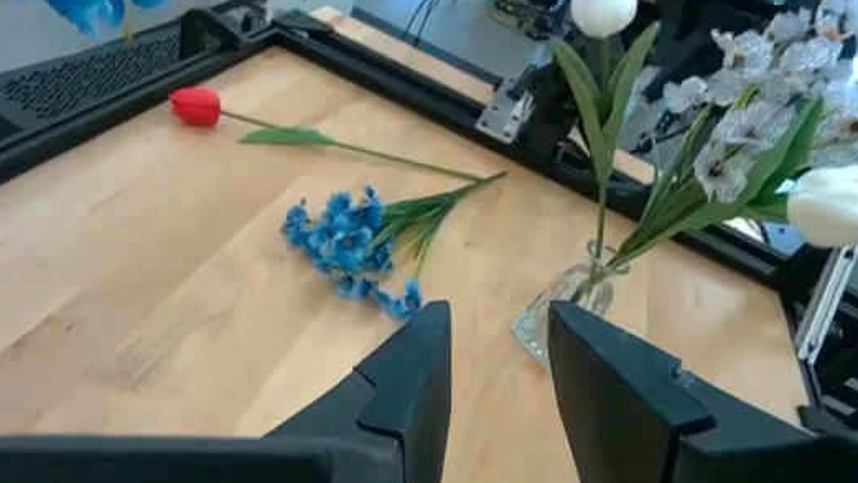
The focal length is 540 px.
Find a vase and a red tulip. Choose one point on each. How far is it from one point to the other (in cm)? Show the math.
Vase: at (573, 287), depth ≈ 43.4 cm
Red tulip: at (193, 101), depth ≈ 51.0 cm
Gap across the image ≈ 38.7 cm
Depth gap = 51.0 - 43.4 = 7.6 cm
Straight-line distance = sqrt(gap across the image^2 + depth gap^2) = sqrt(38.7^2 + 7.6^2) = 39.4 cm
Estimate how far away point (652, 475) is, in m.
0.062
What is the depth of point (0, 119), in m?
0.820
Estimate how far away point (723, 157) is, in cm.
29.4
